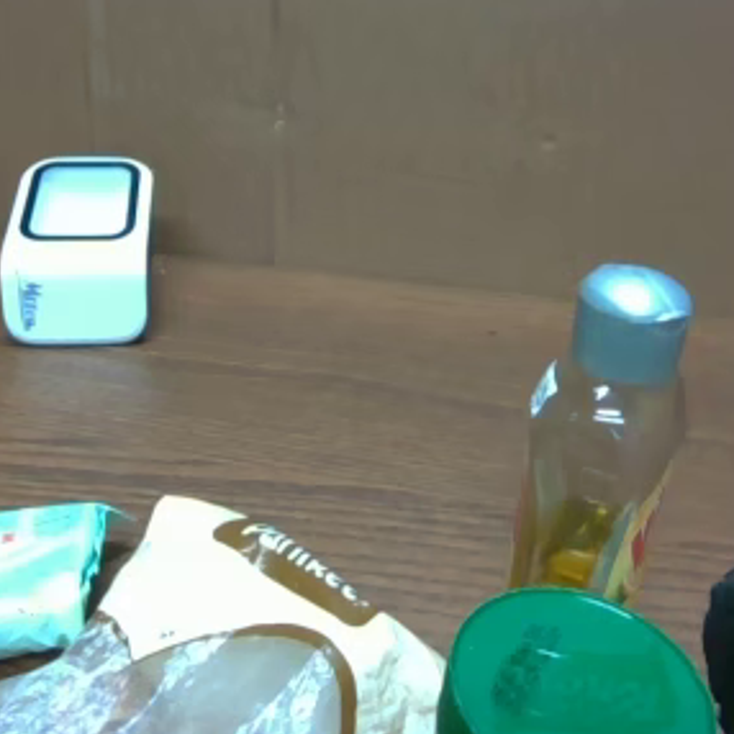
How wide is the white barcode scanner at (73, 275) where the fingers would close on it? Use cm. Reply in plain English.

The white barcode scanner at (73, 275) is roughly 8.9 centimeters across.

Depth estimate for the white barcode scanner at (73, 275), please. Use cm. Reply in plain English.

In this image, the depth of the white barcode scanner at (73, 275) is roughly 50.5 centimeters.

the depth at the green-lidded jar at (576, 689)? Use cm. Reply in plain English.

Relative to the camera, the green-lidded jar at (576, 689) sits at a depth of 20.6 centimeters.

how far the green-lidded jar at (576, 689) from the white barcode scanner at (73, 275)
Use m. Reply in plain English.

The vector from the green-lidded jar at (576, 689) to the white barcode scanner at (73, 275) has a length of 0.382 meters.

